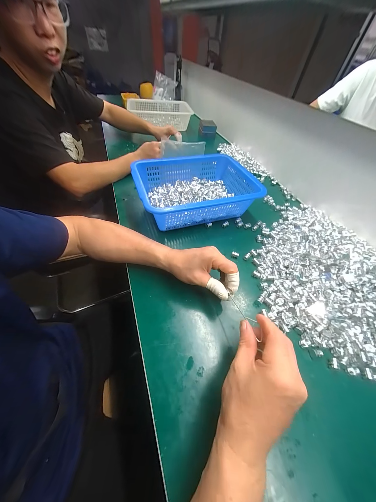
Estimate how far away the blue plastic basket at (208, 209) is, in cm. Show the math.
Edges: (139, 198), (256, 178)
Actual span ≈ 32.4 cm
Apparent span = √((256 − 139)² + (198 − 178)²) = 119 px
Focal length ≈ 180 px
Depth = focal length × actual span ÷ apparent span = 180 × 32.4 ÷ 119 = 49.0 cm
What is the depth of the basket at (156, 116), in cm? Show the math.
Edges: (127, 102), (190, 118)
Actual span ≈ 33.3 cm
Apparent span = √((190 − 127)² + (118 − 102)²) = 65 px
Depth = focal length × actual span ÷ apparent span = 180 × 33.3 ÷ 65 = 92.2 cm
